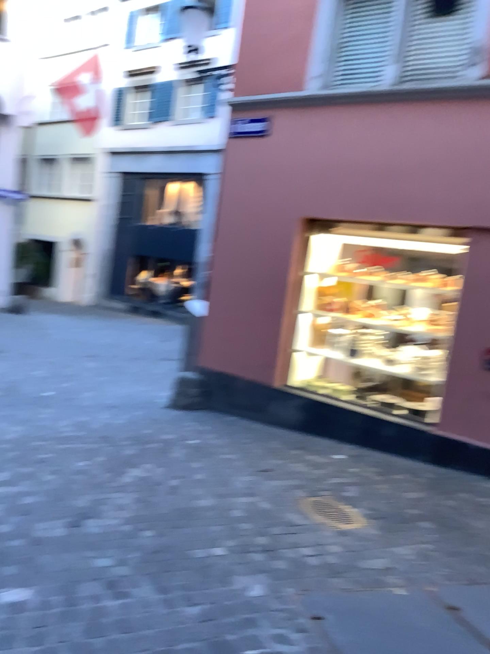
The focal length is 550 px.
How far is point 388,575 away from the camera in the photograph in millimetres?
2766

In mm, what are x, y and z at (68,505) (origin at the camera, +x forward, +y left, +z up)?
(3215, 1028, -1090)

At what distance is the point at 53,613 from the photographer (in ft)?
7.08

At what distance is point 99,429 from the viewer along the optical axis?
4.95m

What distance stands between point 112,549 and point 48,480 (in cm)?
109

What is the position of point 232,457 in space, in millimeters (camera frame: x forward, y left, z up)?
(4543, 98, -1138)

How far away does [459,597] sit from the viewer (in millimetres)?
2609

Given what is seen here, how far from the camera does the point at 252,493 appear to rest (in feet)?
12.3

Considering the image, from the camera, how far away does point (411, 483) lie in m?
4.34

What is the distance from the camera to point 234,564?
2.69m

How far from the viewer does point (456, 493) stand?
4.21m

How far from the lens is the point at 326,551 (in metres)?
2.95

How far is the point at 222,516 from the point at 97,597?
1.11 meters

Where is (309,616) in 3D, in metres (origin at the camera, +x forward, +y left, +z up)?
(2.33, -0.27, -1.26)
